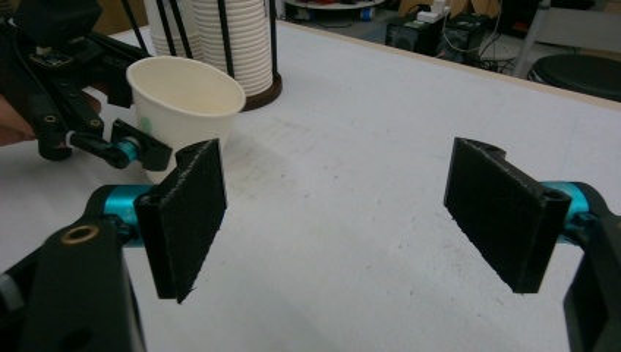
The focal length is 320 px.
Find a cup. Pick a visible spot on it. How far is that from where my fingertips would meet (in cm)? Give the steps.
Where the fingertips would meet: pixel (335, 194), depth ≈ 11.2 cm
Cup: pixel (188, 97), depth ≈ 25.6 cm
Forward = object depth − fingertip depth = 25.6 − 11.2 = 14.4 cm
Right of the fingertips ≈ -10.7 cm
Down from the fingertips ≈ -6.9 cm
Distance = √(forward² + right² + down²) = √(14.4² + (-10.7)² + (-6.9)²) = 19.2 cm
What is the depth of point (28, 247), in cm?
21.8
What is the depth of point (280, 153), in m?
0.292
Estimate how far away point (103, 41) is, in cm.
25.0
